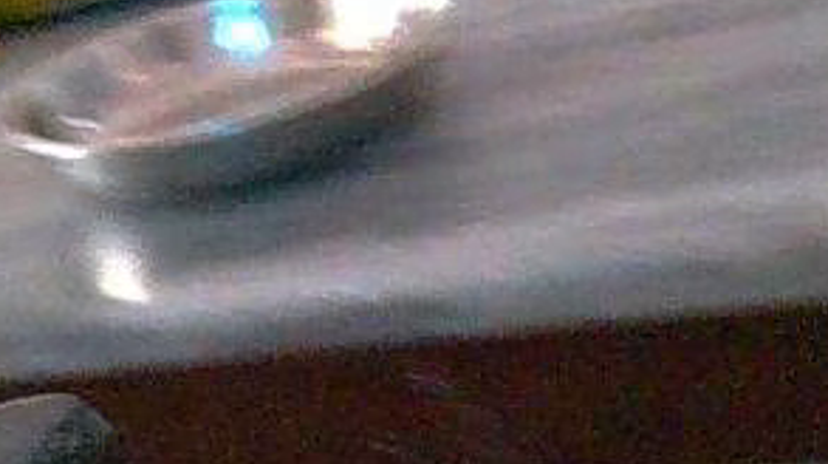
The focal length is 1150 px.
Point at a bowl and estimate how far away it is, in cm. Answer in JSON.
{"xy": [219, 94], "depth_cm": 40.4}
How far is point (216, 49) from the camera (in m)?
0.414
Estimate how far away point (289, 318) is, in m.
0.282
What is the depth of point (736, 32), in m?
0.370
